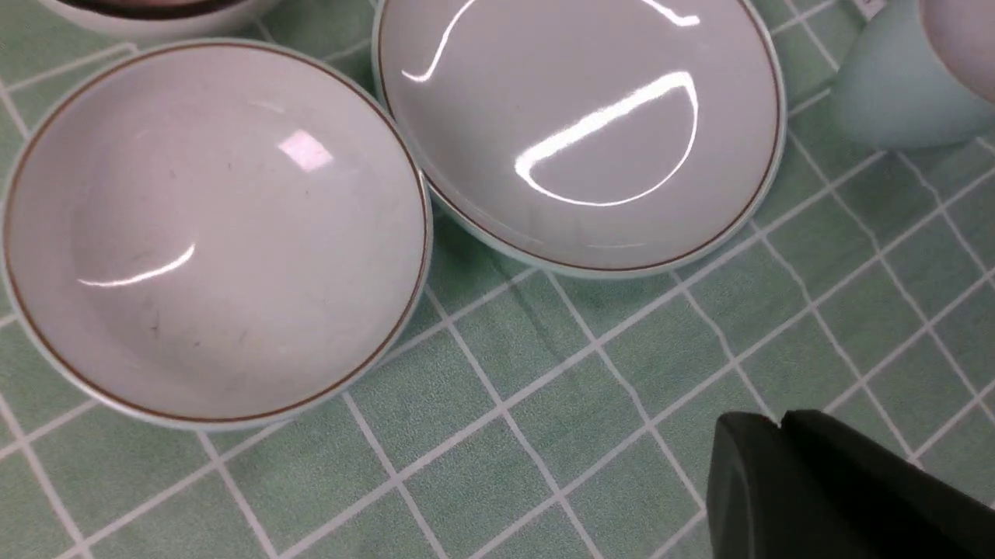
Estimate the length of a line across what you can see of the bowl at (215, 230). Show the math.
Actual size ≈ 13.0 cm
Edge pixels: (28, 334), (399, 137)
Size in pixels = sqrt((399 - 28)^2 + (334 - 137)^2) = 420 px
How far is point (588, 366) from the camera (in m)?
0.284
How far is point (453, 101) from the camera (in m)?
0.282
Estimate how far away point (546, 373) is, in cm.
27.9
